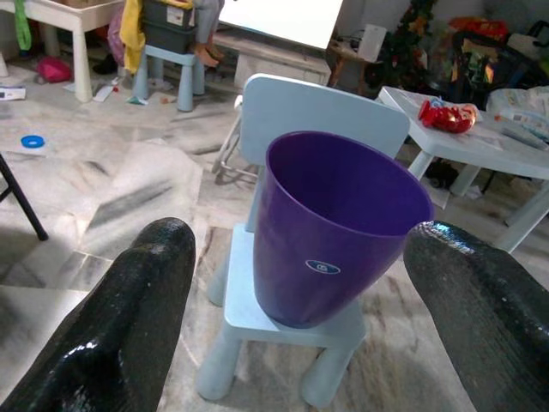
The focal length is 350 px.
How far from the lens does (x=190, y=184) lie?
1.378 metres

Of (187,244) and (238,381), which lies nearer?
(187,244)

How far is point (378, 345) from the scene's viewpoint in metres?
1.026

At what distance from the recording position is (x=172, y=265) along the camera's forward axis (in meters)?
0.080

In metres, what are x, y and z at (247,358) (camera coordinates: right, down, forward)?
(-0.076, 0.394, 0.900)

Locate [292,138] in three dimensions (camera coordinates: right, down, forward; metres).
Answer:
(0.028, -0.119, 0.613)

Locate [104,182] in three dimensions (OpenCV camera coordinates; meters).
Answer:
(-0.629, -0.087, 1.264)

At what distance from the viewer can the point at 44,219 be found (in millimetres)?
1072

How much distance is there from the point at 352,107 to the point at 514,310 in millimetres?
711

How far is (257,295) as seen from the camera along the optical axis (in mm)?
689

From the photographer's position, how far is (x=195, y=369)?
2.780ft

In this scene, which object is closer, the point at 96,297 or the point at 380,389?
the point at 96,297

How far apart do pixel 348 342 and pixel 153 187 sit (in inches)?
36.27

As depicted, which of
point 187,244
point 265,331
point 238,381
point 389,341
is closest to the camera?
point 187,244

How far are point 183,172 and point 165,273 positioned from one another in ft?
4.585

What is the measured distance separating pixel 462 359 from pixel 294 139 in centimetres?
56.0

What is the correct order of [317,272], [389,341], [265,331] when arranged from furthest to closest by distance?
[389,341] → [265,331] → [317,272]

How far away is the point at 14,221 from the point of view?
1041mm

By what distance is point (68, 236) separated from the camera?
1.047 metres

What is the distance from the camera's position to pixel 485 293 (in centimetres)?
6.8

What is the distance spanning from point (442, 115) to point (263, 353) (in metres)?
0.983

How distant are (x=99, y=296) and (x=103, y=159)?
1462 millimetres

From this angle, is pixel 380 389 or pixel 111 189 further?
pixel 111 189
